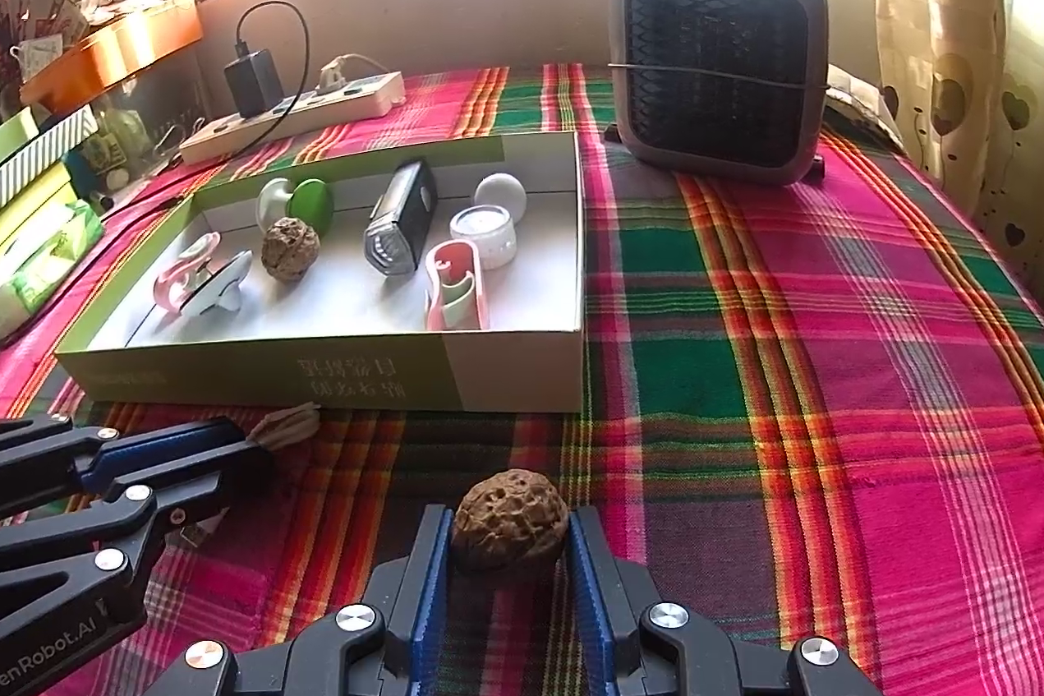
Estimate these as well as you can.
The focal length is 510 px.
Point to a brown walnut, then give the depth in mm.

x=509, y=529, 106 millimetres

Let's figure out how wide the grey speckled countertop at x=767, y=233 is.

no grey speckled countertop in this image

